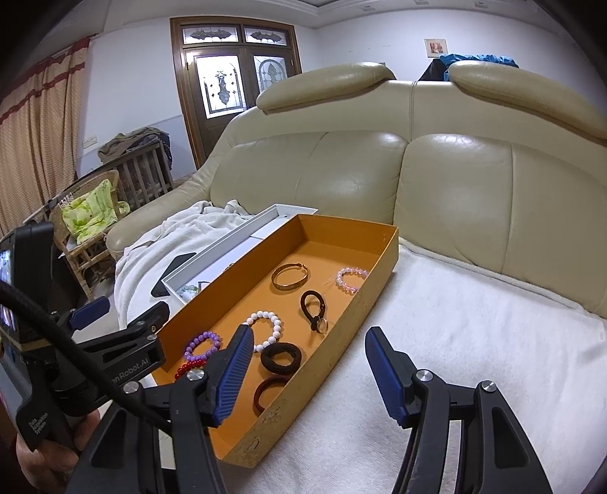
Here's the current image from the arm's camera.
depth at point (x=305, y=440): 18.0 cm
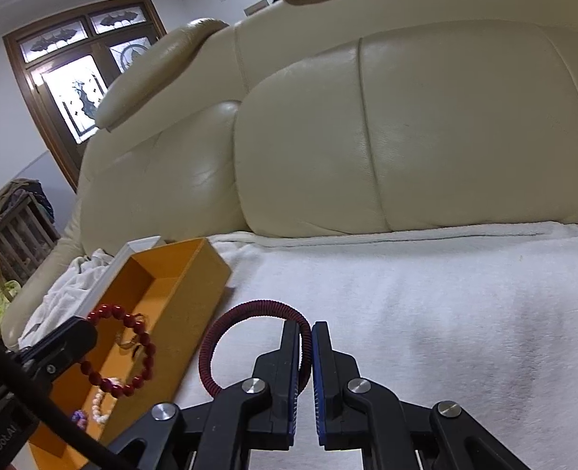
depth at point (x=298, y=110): 36.8 cm
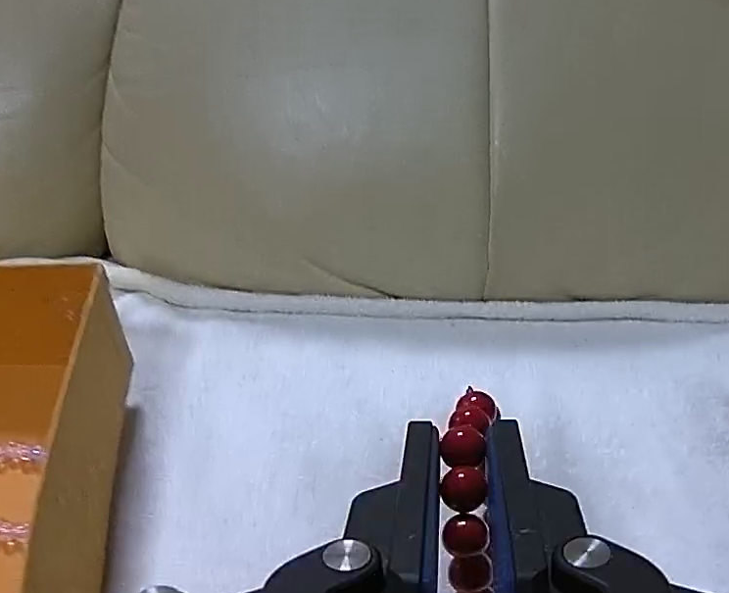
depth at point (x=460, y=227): 33.2 cm
